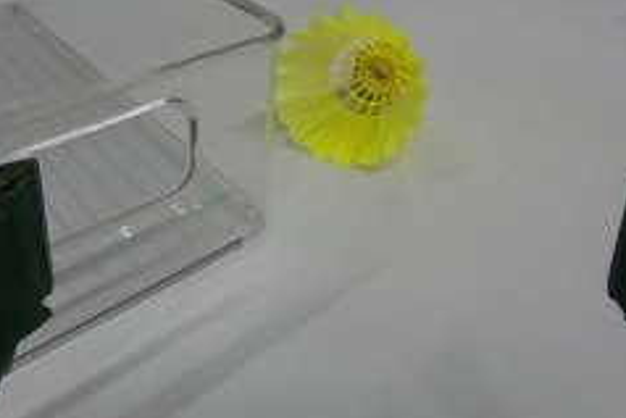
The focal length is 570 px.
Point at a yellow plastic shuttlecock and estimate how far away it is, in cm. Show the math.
Pixel: (351, 90)
Edges: (307, 146), (393, 26)
Apparent size = sqrt((393 - 307)**2 + (146 - 26)**2) = 148 px
Real size ~ 6.3 cm
Distance from the camera = focal length * real size / apparent size = 570 * 6.3 / 148 = 24.3 cm
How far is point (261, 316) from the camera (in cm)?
18.0
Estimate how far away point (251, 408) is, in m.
0.16
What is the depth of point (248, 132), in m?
0.17
